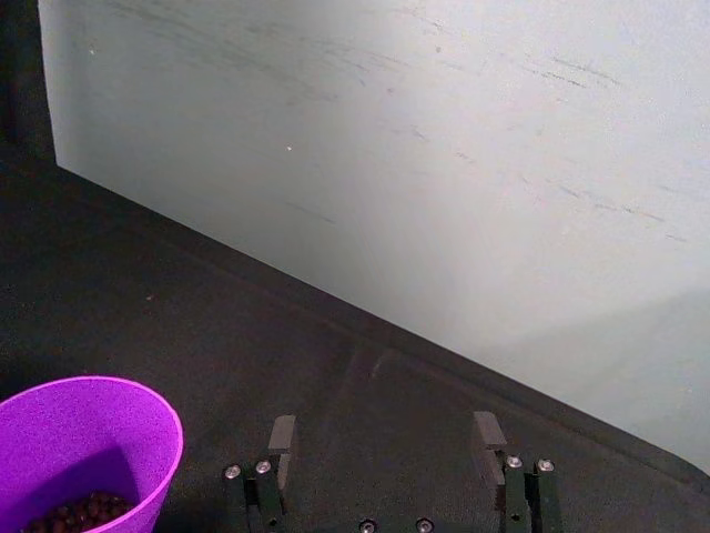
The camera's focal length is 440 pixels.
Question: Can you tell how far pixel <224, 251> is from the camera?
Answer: 0.439 metres

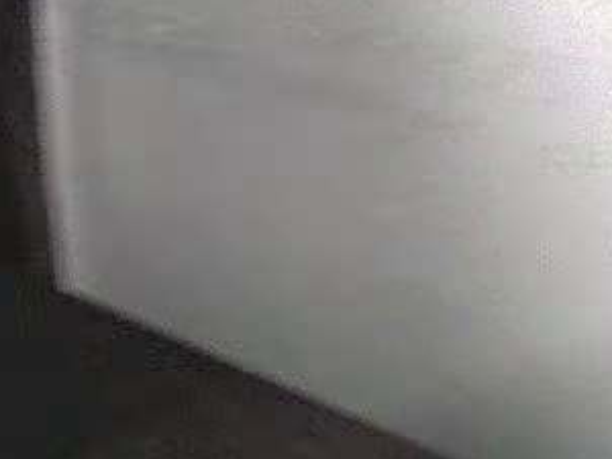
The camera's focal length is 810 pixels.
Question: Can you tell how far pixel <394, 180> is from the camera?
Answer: 0.813 metres

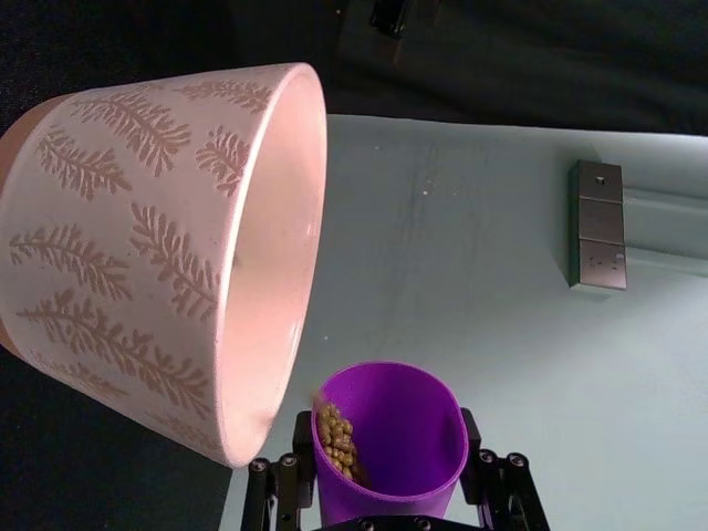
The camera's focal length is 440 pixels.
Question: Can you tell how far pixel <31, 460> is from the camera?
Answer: 0.157 metres

